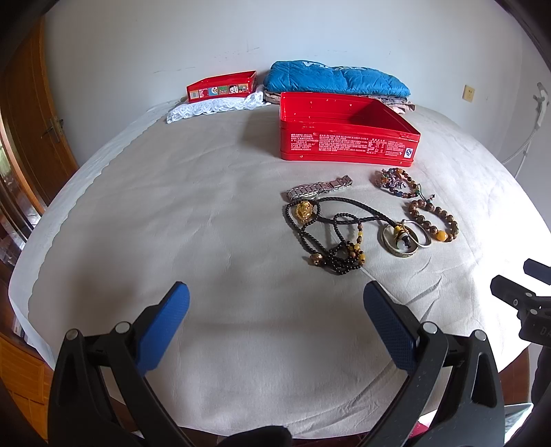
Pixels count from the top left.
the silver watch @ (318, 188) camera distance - 10.8 inches
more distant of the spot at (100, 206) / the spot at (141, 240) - the spot at (100, 206)
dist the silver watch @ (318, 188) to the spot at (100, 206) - 14.8 inches
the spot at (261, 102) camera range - 22.4 inches
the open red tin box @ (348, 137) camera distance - 11.6 inches
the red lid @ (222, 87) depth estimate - 22.3 inches
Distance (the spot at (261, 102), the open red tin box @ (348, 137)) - 15.6 inches
